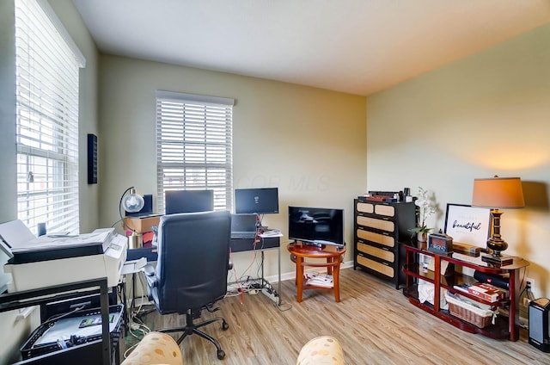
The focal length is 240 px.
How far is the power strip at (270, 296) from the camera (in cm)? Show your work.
Edges: (261, 289), (278, 302)
Real span ~ 25.4 cm
Apparent span = sqrt((278 - 261)**2 + (302 - 289)**2) = 21 px
Distance = focal length * real span / apparent span = 240 * 25.4 / 21 = 290.3 cm
